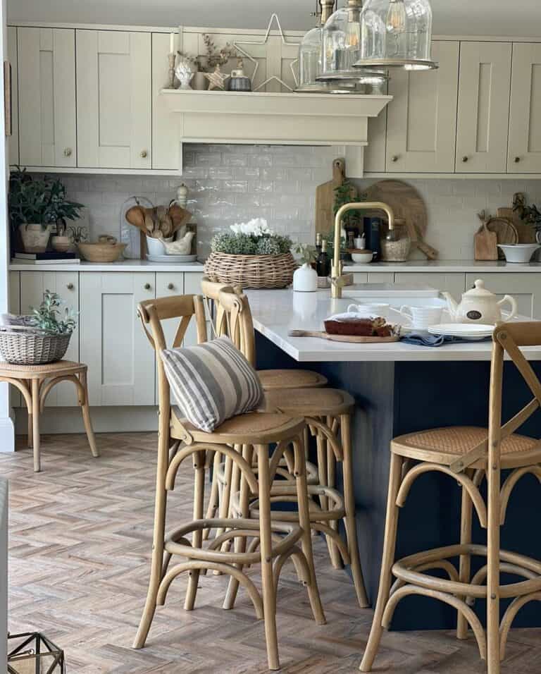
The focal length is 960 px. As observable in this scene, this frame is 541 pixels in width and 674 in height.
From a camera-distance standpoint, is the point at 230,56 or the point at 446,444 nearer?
the point at 446,444

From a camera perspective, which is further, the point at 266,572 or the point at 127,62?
the point at 127,62

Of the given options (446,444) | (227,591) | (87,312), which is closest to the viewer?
(446,444)

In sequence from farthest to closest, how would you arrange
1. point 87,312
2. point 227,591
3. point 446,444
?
point 87,312 > point 227,591 > point 446,444

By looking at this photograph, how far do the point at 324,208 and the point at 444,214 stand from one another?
84cm

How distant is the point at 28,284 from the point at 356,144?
83.7 inches

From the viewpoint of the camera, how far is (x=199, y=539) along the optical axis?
3229 mm

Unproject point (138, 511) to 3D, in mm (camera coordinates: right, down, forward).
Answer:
(-587, 774, 4250)

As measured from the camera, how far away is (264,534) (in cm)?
273

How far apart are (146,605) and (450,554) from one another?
0.92 metres

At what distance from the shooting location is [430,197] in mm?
6480

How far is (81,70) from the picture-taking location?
5.63 metres

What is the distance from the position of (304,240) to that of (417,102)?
3.76ft

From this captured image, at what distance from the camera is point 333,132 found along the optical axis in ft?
19.0

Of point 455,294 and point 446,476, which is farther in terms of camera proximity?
point 455,294

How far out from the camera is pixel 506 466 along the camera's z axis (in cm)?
250

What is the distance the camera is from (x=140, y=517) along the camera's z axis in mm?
4168

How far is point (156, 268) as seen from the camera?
561 centimetres

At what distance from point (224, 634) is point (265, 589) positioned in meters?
0.34

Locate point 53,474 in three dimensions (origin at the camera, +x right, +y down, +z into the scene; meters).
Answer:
(-1.10, 0.69, 4.85)

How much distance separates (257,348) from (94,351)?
6.01ft

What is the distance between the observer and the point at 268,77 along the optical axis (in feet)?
18.9

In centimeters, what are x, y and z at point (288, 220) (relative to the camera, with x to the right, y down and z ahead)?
(12, -77, 636)
